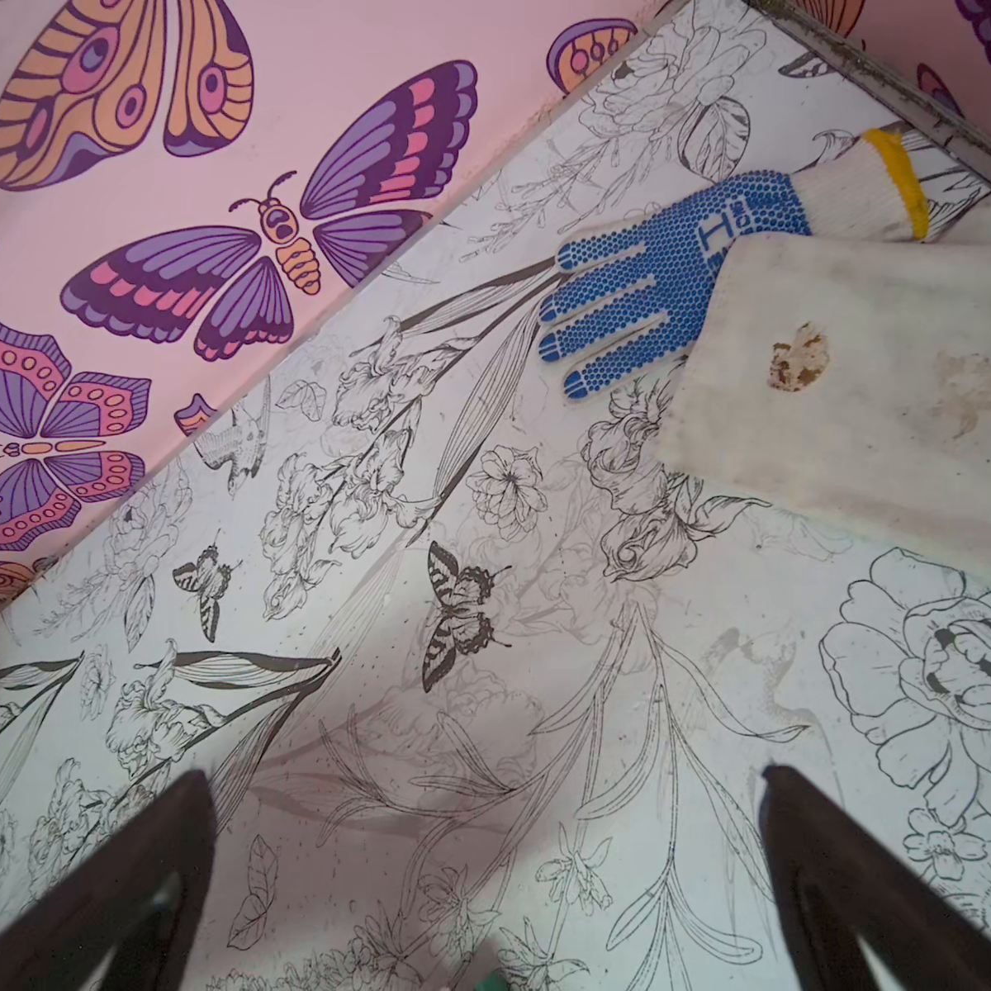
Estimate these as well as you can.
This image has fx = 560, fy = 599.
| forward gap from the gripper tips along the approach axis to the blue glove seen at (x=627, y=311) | 0.298m |
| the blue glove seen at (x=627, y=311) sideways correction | right by 0.086m |
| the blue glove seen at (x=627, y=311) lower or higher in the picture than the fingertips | higher |
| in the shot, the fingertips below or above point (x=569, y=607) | below |
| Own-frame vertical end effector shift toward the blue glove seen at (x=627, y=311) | up |
